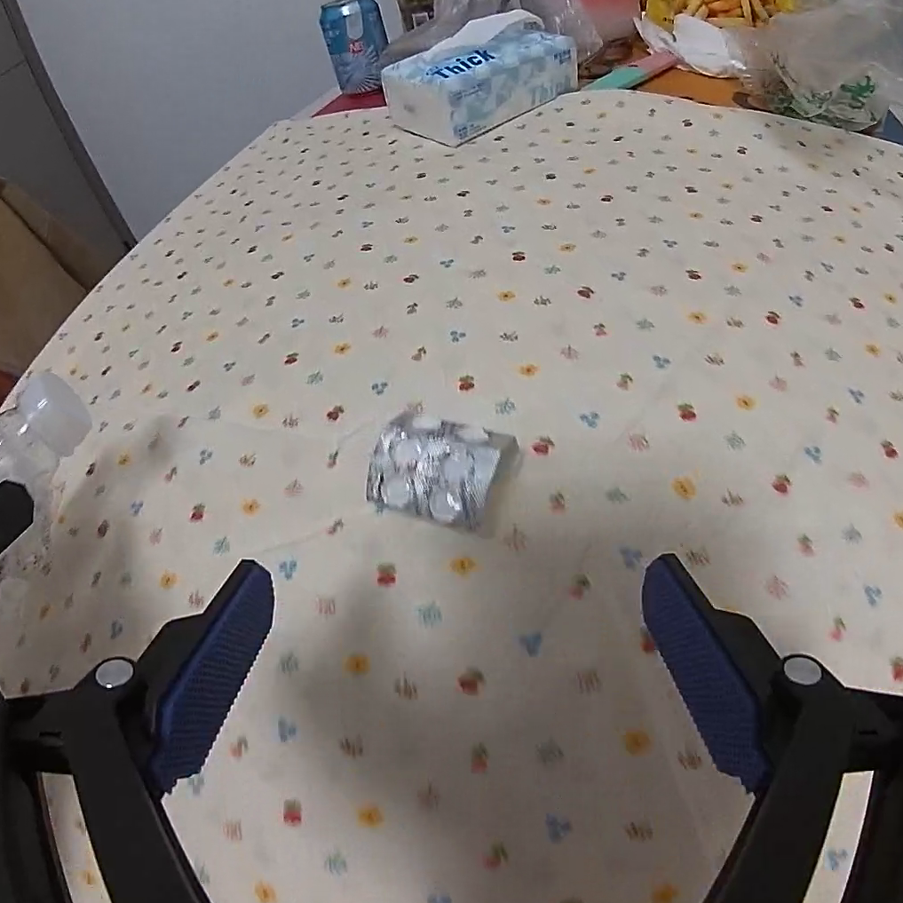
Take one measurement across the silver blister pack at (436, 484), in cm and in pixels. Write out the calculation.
Real size ≈ 3.4 cm
Opposite edges: (427, 521), (452, 422)
Apparent size = √((452 − 427)² + (521 − 422)²) = 102 px
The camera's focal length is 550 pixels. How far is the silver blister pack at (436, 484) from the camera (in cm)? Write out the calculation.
Depth = focal length × real size ÷ apparent size = 550 × 3.4 ÷ 102 = 18.3 cm
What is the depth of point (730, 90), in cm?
39.3
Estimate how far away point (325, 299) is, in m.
0.276
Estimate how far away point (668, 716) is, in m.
0.131
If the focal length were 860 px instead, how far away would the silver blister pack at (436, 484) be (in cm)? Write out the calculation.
Depth = focal length × real size ÷ apparent size = 860 × 3.4 ÷ 102 = 28.7 cm
